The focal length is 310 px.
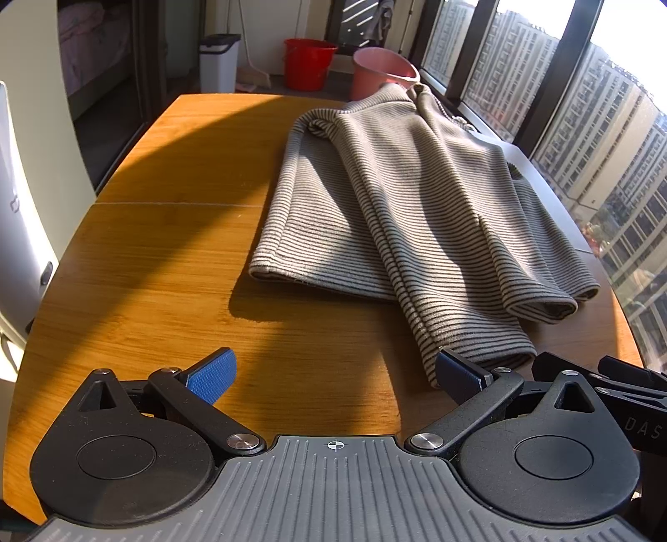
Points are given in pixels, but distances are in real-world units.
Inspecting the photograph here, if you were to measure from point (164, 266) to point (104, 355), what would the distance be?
8.9 cm

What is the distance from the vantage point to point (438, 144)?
31.5 cm

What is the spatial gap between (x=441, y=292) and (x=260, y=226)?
164 mm

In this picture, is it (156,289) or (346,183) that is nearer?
(156,289)

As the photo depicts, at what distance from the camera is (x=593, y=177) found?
764mm

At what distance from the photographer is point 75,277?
20.9 centimetres

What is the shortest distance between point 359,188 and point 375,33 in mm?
2226

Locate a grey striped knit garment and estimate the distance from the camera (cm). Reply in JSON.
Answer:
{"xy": [417, 217], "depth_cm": 27.4}

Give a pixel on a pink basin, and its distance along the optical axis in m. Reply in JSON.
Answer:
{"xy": [384, 75], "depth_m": 1.478}

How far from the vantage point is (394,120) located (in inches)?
13.78

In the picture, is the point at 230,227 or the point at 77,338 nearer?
the point at 77,338

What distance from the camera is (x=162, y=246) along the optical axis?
0.242m

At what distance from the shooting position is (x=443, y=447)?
0.202 feet

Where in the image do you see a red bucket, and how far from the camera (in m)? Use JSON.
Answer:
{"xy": [309, 63], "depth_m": 1.607}

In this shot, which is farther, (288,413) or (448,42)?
(448,42)

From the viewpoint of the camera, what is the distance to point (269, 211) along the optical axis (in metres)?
0.269

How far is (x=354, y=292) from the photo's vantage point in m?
0.233

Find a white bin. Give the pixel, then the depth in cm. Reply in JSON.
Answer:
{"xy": [219, 63], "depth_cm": 133.0}

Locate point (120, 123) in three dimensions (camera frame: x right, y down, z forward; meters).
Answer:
(-1.127, -0.809, 1.217)

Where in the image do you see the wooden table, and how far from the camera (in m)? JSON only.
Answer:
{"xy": [167, 259], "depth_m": 0.235}

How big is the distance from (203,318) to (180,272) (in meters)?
0.049

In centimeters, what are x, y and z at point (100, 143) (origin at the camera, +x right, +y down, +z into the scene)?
(-113.0, -64.7, 109.9)
